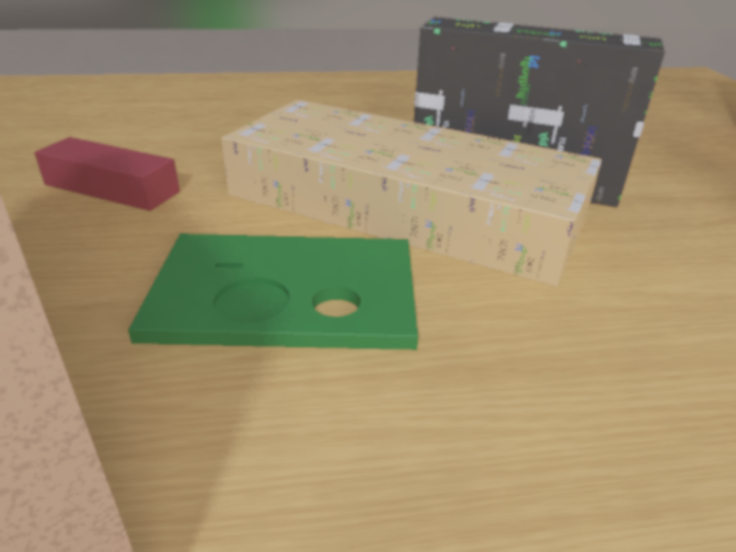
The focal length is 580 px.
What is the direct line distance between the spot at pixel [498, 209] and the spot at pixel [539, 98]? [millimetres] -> 123
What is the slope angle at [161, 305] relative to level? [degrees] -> 0
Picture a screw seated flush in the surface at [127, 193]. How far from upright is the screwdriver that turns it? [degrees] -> 90
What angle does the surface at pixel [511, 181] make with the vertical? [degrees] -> 90
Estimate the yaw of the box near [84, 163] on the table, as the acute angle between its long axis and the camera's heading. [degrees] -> 69
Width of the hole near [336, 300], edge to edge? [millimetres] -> 27
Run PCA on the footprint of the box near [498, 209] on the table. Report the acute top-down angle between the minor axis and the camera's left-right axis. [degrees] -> 64
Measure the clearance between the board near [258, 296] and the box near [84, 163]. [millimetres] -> 56
